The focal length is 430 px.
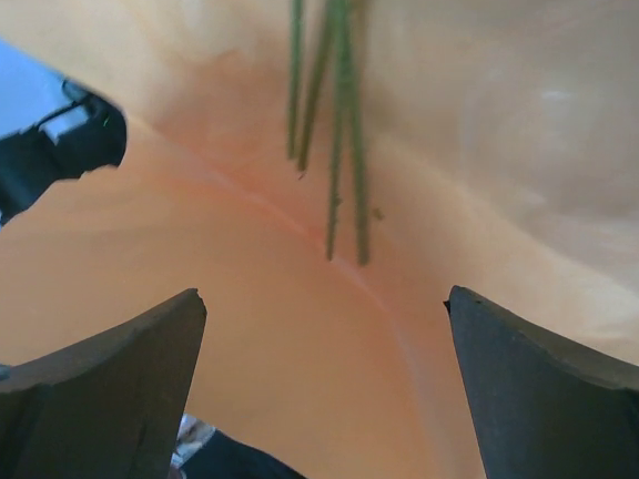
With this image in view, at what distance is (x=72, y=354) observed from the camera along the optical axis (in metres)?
0.090

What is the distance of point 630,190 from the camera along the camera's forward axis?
0.435 ft

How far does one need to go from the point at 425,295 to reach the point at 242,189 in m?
0.166

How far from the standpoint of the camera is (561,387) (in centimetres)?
7.7

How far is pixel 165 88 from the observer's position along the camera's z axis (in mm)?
310

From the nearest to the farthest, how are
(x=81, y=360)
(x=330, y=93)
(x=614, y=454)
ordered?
(x=614, y=454) → (x=81, y=360) → (x=330, y=93)

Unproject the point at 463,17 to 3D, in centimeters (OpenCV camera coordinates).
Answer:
(4.7, -7.3, 14.0)

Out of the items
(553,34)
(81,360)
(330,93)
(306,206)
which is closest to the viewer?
(81,360)

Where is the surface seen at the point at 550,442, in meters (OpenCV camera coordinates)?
(0.044, 0.039, 0.080)

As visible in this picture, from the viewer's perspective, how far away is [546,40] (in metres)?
0.126

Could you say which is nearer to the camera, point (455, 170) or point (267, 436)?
point (455, 170)

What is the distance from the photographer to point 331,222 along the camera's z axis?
282mm

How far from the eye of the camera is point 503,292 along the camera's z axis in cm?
20.3

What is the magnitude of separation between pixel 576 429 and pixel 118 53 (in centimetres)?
34.1

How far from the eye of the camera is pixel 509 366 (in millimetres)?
99

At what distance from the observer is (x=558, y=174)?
0.147m

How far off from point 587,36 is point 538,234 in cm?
7.6

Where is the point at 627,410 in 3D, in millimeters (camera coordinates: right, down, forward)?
(44, 24, 60)

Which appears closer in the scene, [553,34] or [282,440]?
[553,34]

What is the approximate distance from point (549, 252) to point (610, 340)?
0.046 meters

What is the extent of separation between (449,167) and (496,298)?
0.073 meters

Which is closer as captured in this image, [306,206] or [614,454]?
[614,454]

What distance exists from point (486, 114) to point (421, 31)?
0.124ft
